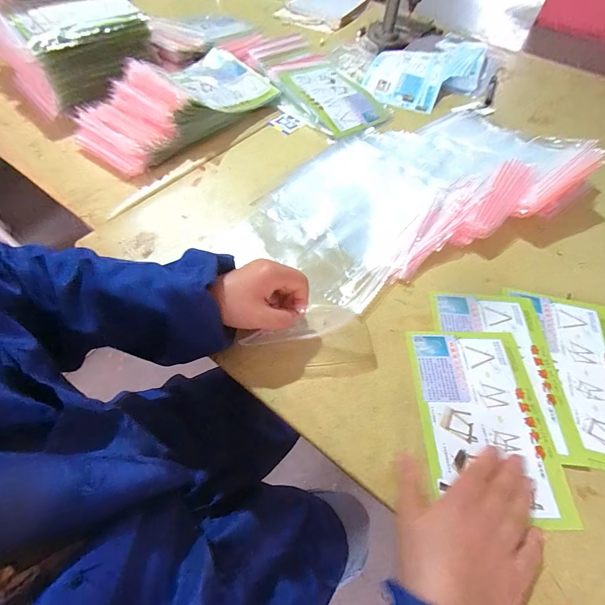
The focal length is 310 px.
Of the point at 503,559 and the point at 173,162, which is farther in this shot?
the point at 173,162

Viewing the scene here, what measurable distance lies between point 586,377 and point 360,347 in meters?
0.271

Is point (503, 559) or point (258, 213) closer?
point (503, 559)

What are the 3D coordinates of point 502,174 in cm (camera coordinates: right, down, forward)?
(32.2, -20.6, 50.2)

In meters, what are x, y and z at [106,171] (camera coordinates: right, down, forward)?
(-0.340, -0.228, 0.541)

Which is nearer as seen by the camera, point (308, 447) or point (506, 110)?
point (506, 110)

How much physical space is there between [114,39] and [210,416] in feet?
2.362

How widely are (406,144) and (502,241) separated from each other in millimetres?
254

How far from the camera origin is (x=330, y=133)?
622 millimetres

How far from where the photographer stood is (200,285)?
334 mm

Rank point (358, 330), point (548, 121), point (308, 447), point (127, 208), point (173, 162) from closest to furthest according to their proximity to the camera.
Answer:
1. point (358, 330)
2. point (127, 208)
3. point (173, 162)
4. point (548, 121)
5. point (308, 447)

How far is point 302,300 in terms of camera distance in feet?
1.204

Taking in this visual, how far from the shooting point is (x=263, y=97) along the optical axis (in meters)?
0.647

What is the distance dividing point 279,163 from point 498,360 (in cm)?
46.5

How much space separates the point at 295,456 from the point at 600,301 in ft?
2.776

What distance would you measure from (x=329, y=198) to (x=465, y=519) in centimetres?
44.8

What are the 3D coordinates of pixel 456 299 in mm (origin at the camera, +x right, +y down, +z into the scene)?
(214, -4, 433)

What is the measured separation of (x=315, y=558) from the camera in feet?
1.582

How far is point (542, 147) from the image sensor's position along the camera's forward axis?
0.535 metres

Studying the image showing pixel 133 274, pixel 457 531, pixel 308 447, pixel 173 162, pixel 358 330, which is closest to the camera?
pixel 457 531

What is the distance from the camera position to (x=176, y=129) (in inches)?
21.61

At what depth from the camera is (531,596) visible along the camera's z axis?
0.893 ft

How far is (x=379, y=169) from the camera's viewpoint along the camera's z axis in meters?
0.539
